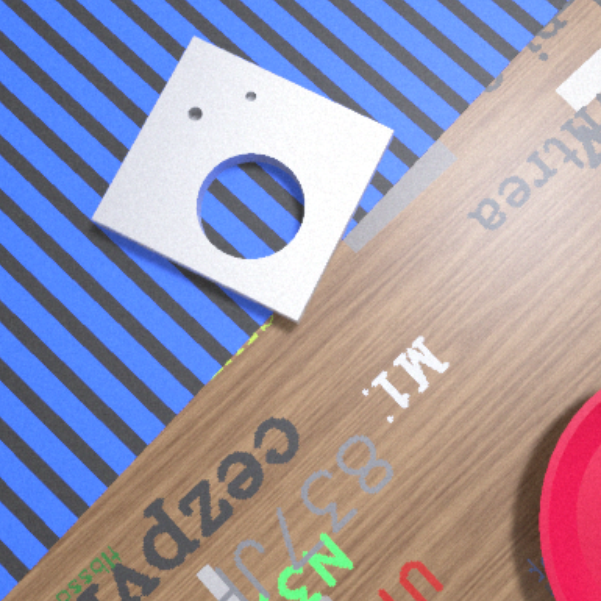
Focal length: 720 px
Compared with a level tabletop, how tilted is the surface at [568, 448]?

around 49°

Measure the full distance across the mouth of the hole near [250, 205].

around 4cm

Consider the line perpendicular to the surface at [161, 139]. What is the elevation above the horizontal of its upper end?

around 90°

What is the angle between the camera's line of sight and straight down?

around 8°

